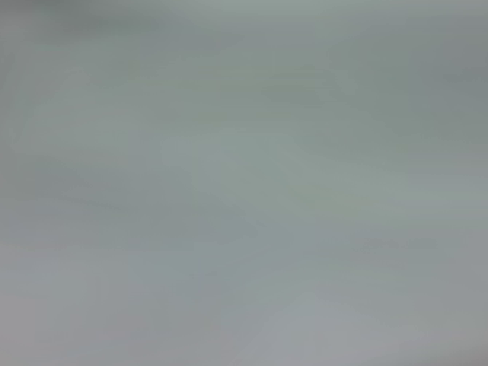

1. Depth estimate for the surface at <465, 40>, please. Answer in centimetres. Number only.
29.5
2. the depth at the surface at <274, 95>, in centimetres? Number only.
28.7
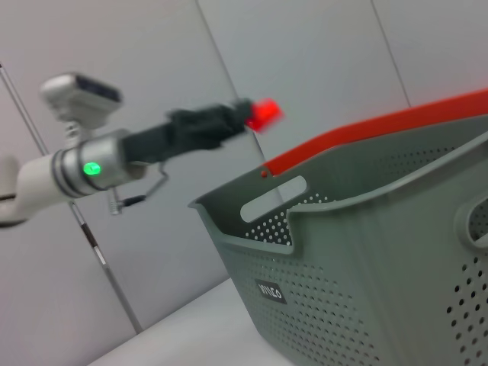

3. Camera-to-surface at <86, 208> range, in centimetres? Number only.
77.7
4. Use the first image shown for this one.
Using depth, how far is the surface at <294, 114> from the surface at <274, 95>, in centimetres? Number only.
1.0
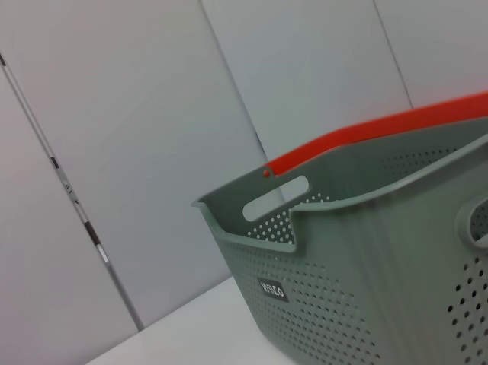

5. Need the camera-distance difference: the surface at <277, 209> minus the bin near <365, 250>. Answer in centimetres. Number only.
35.0
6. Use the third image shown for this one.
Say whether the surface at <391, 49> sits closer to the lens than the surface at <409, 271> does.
no
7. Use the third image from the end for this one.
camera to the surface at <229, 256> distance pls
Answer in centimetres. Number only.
26.5
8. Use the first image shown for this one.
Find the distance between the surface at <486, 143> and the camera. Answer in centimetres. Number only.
27.9
